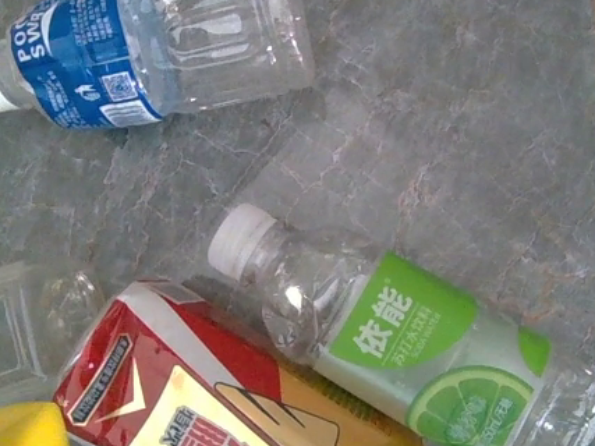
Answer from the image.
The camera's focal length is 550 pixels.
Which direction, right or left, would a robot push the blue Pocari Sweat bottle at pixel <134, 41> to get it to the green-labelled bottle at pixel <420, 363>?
Right

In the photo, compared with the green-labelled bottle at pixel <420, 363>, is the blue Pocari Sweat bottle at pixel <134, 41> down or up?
Up

